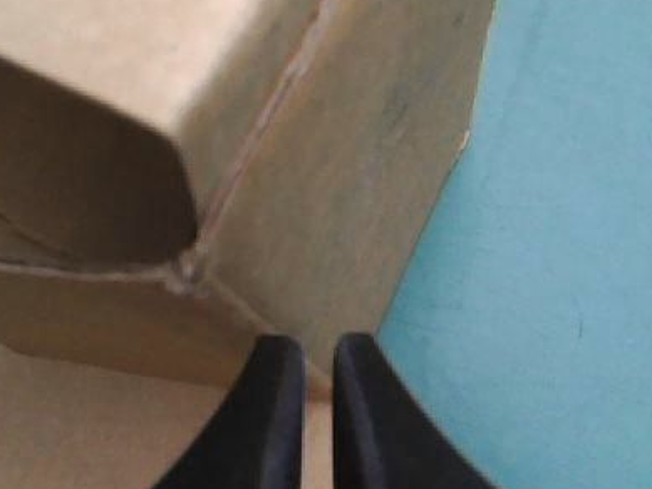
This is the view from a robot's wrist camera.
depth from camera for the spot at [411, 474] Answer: It's roughly 8.4 cm from the lens.
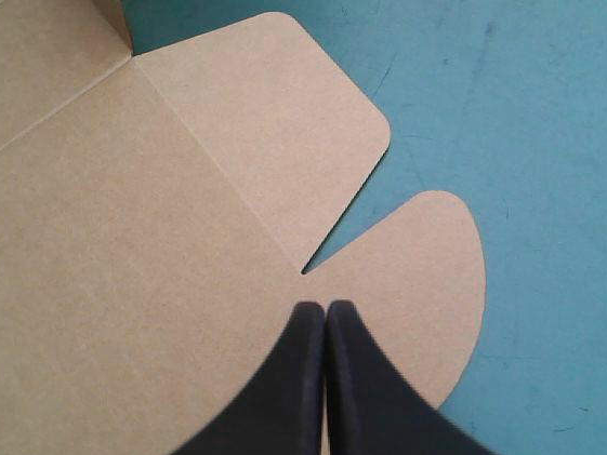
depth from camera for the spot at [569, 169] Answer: It's roughly 30.8 cm from the lens.
